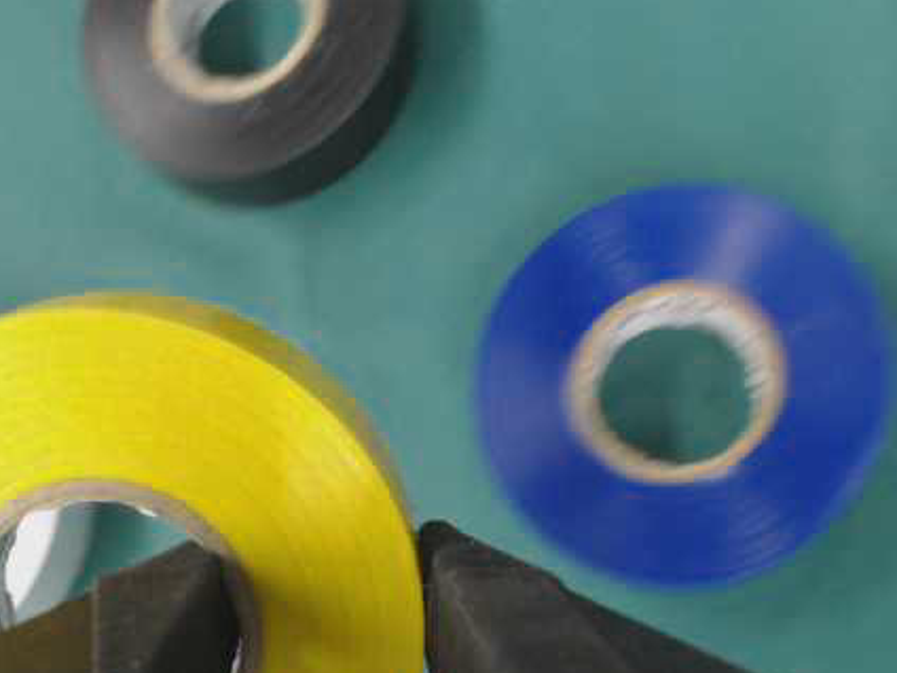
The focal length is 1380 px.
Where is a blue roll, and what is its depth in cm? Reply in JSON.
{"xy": [716, 257], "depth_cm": 25.1}
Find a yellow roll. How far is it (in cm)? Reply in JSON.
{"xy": [98, 394], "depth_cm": 13.8}
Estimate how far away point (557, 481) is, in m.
0.252
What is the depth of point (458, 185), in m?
0.284
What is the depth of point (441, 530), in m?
0.152
